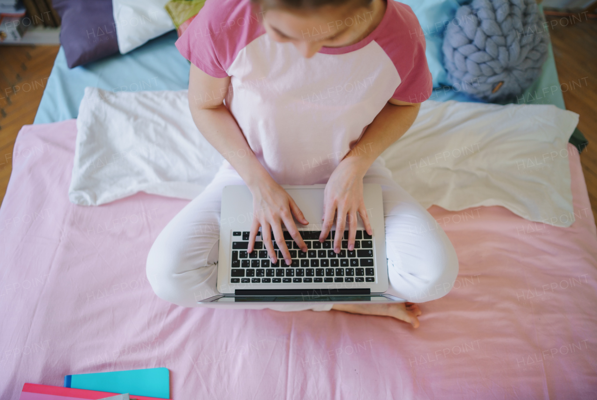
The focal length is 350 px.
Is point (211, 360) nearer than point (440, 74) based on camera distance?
Yes

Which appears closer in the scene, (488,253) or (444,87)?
(488,253)

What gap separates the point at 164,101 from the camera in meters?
1.16

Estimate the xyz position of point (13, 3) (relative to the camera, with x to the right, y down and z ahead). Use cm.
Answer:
(-116, -79, 143)

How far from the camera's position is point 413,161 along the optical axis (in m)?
1.12

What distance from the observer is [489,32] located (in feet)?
3.54

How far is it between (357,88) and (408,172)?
0.51m

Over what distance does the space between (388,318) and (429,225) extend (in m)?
0.30

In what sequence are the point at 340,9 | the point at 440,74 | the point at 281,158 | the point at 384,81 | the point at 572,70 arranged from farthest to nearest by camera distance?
the point at 572,70 → the point at 440,74 → the point at 281,158 → the point at 384,81 → the point at 340,9

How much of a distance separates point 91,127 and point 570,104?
1.90m

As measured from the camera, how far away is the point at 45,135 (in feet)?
3.76

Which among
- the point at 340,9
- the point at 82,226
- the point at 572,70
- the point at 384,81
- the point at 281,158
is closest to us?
the point at 340,9

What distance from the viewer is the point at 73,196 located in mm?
1028

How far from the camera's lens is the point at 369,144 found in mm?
814

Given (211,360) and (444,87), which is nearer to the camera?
(211,360)

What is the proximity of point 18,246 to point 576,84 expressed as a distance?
2.22 m

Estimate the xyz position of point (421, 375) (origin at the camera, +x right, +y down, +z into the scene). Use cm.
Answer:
(30, 43, 87)

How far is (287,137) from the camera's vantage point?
753 millimetres

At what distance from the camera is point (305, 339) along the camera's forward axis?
911mm

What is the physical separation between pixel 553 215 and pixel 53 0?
6.02 ft

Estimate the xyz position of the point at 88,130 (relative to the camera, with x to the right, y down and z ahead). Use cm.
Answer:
(-65, -22, 110)

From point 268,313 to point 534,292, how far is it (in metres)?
0.73

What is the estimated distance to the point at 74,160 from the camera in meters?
1.08
